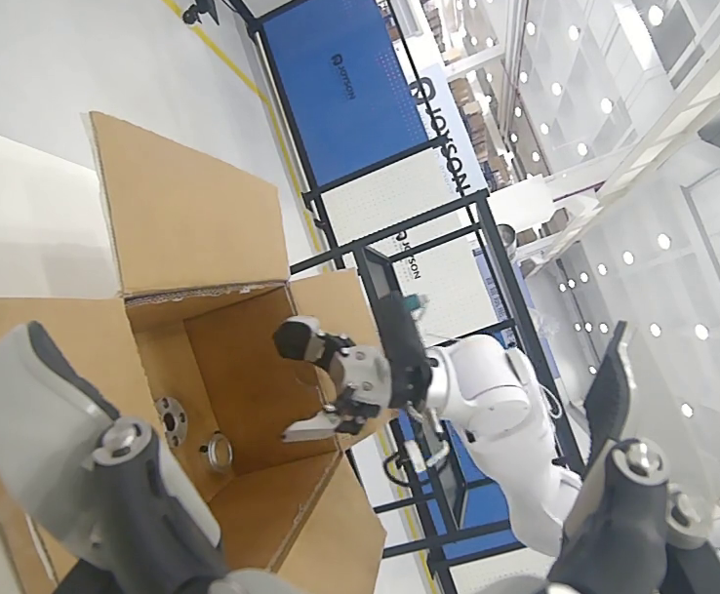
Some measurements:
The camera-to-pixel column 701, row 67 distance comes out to 12.3 feet.
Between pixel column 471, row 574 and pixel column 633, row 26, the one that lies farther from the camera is pixel column 633, row 26.
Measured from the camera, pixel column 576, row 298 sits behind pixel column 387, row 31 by 8.3 feet.
